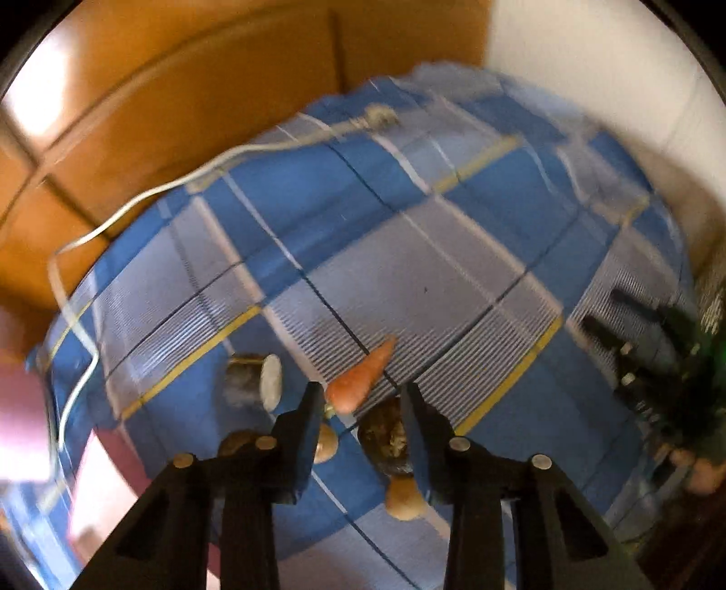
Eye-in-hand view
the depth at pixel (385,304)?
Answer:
around 8 in
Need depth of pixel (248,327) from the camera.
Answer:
around 7 in
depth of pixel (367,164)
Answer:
around 9 in
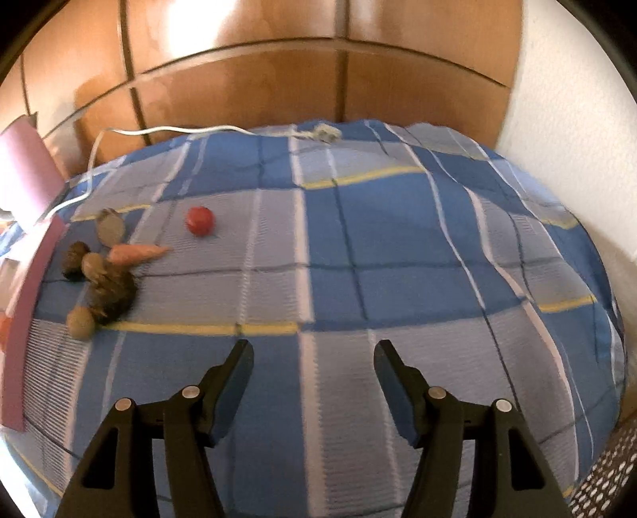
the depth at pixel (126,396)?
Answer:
around 4 in
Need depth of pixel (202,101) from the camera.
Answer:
around 12 in
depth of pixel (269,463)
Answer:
around 4 in
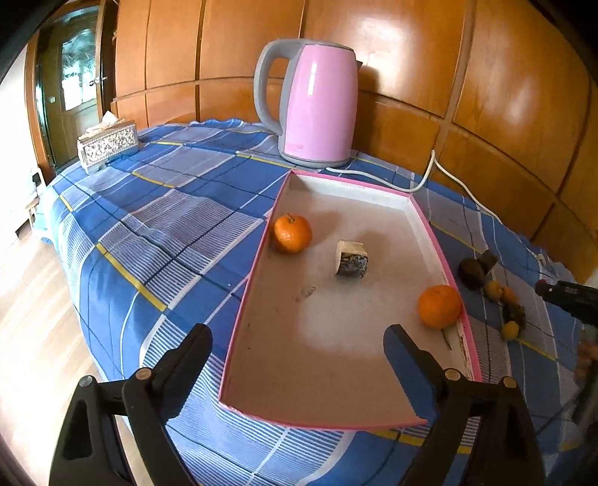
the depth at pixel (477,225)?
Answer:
around 14 in
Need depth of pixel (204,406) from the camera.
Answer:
around 5 in
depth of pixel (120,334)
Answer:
around 6 in
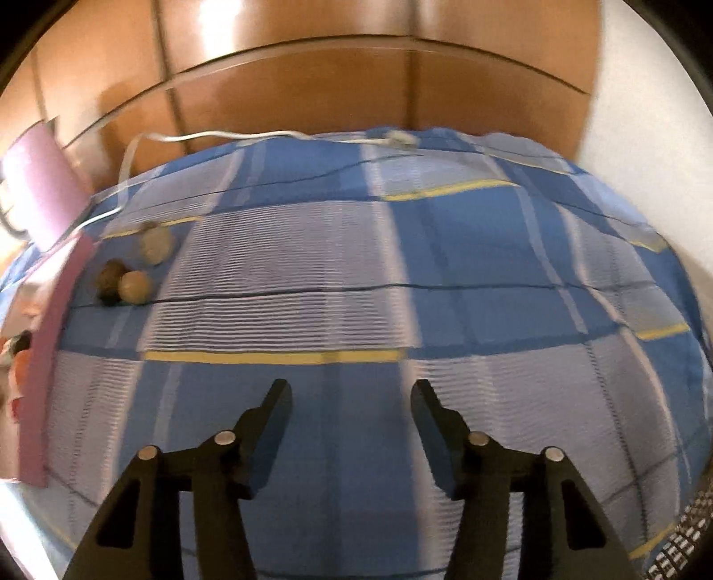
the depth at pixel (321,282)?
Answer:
around 7 in
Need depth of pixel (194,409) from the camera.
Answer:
around 5 in
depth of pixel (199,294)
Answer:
around 7 in
